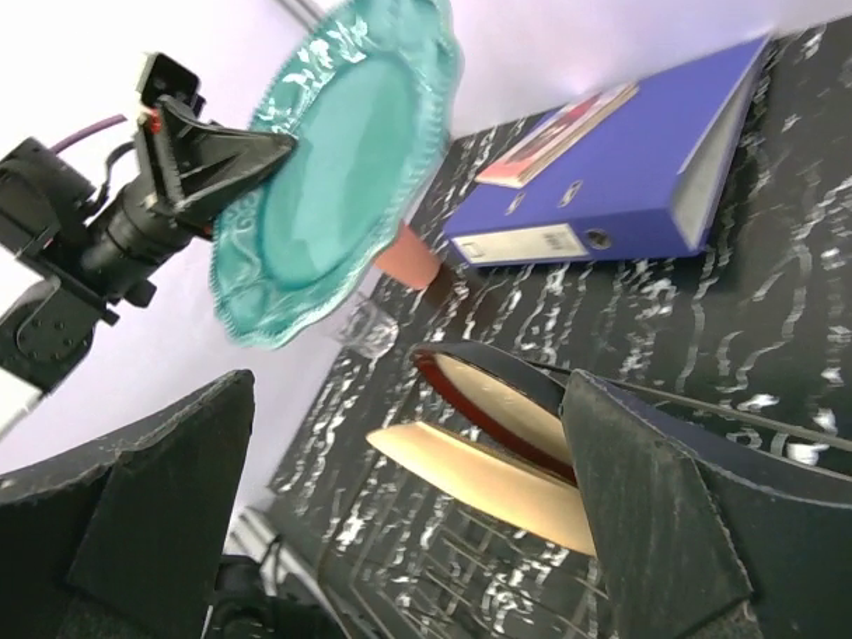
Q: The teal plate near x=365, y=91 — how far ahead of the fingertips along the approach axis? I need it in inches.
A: About 8 in, forward only.
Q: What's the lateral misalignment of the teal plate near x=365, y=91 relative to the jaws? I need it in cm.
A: 2 cm to the left.
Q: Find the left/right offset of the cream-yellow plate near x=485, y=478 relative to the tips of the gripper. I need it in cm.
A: Roughly 5 cm to the right.
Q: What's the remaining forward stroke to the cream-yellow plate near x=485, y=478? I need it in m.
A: Around 0.05 m to go.
